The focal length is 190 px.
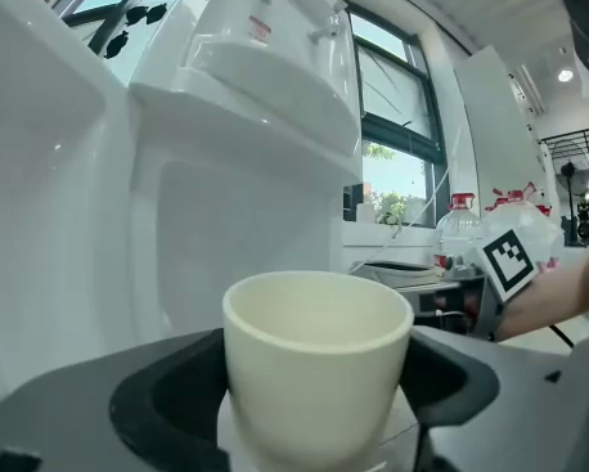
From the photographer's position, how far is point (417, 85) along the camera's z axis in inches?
51.67

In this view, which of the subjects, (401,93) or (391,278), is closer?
(391,278)

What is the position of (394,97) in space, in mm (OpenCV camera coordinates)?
(770, -1103, 1208)

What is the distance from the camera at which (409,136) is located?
1.202 meters

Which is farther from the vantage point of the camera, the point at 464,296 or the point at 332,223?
the point at 332,223

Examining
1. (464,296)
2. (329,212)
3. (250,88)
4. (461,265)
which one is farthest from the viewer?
(329,212)

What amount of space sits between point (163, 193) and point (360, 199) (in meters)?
1.024

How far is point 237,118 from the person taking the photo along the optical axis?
0.433 ft

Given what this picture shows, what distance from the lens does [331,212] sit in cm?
29.1

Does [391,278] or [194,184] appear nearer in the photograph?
[194,184]

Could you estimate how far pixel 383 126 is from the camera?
112.1cm

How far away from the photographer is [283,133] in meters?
0.159

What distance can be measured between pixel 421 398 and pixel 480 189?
1.674 meters

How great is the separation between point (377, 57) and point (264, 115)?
74.00 inches

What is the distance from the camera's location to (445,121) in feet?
4.110

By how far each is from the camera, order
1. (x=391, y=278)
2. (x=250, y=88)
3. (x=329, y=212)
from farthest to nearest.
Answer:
(x=391, y=278) > (x=329, y=212) > (x=250, y=88)

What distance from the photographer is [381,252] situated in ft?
2.498

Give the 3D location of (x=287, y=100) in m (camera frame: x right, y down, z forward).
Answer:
(-0.008, -0.117, 0.147)

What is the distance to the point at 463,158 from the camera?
1.144 metres

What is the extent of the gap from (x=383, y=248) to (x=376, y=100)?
1.121m

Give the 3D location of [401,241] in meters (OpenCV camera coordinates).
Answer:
(0.481, 0.026, 0.796)

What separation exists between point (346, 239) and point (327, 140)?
21.65 inches

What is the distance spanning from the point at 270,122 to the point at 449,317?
25.0cm
